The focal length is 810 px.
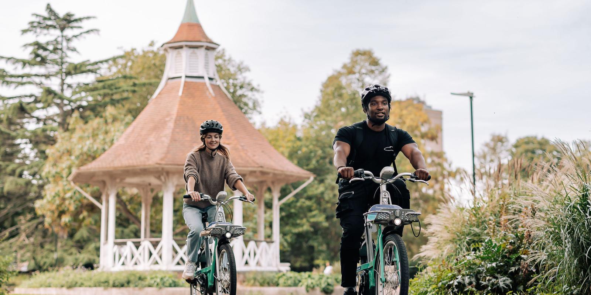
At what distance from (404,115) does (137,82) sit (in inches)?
537

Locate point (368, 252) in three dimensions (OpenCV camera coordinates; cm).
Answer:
(62, 88, 683)

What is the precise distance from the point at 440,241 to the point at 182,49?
17.0 m

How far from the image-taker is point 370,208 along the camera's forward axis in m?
6.73

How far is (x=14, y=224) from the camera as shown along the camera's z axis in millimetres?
41250

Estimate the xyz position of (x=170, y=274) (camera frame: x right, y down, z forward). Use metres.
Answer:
(-3.38, 3.45, 22.03)

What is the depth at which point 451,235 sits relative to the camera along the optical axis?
474 inches

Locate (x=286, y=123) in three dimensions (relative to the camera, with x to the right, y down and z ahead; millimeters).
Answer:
(-519, -1333, 44812)

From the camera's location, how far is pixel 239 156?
24.8m

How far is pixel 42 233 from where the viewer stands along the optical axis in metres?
39.7

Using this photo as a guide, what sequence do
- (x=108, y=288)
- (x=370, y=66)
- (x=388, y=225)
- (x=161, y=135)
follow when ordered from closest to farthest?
(x=388, y=225) → (x=108, y=288) → (x=161, y=135) → (x=370, y=66)

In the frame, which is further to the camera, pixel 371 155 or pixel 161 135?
pixel 161 135

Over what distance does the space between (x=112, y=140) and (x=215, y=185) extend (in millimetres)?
23326

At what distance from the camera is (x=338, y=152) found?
7.15m

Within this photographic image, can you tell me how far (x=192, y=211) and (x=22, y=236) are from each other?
1298 inches

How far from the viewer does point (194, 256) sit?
8773mm

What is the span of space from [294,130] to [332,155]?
2.41 metres

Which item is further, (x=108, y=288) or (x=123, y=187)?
(x=123, y=187)

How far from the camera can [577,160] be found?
8.78 metres

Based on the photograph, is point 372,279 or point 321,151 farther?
point 321,151

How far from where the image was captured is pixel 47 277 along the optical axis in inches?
988

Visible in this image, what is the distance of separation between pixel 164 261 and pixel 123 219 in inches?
559

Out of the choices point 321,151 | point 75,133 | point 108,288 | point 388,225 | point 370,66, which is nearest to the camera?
point 388,225
